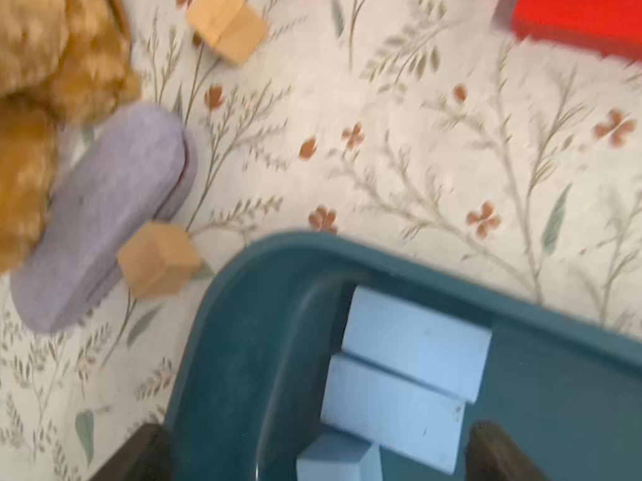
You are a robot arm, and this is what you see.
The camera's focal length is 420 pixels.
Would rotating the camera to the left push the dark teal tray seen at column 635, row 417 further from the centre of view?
Yes.
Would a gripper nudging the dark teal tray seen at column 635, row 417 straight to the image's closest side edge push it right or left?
Right.
